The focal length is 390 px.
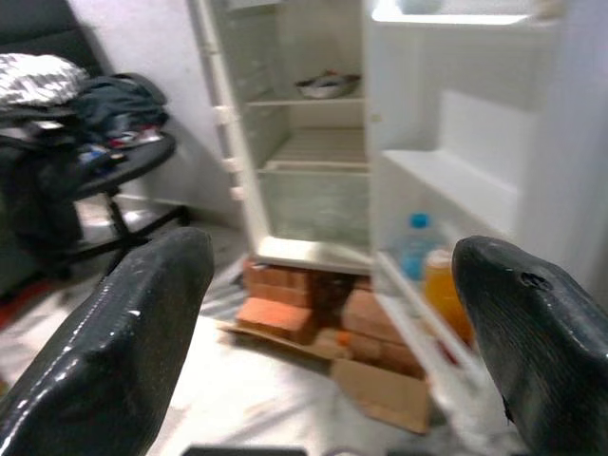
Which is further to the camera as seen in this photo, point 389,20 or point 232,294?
point 232,294

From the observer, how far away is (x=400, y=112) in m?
0.61

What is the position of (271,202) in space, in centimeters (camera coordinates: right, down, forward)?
(-9.5, -6.3, 100.3)

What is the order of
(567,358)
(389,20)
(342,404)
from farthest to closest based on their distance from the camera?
1. (342,404)
2. (389,20)
3. (567,358)

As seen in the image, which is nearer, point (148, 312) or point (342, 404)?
point (148, 312)

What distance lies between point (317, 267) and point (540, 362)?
0.91m

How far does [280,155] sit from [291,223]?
0.18 meters

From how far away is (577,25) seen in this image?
29.0 centimetres

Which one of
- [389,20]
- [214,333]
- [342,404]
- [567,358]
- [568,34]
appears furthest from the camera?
[214,333]

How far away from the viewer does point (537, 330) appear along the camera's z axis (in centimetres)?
6.6

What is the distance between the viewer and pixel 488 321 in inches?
3.24

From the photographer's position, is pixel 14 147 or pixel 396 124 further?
pixel 14 147

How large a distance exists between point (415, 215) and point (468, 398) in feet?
0.94

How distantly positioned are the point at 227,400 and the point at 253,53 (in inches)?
32.09

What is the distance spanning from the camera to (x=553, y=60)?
31.4 cm

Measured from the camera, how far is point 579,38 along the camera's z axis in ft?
0.95

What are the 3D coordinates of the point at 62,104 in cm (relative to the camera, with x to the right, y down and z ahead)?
(-71.4, -35.5, 111.0)

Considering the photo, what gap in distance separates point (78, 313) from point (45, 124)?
3.905 ft

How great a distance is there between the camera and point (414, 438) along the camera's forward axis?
82.2 cm

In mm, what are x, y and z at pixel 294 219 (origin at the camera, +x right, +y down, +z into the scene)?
(-34, -19, 1012)

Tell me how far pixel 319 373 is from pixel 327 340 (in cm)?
9.9

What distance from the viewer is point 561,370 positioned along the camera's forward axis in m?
0.06

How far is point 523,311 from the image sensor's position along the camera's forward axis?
7.0 cm
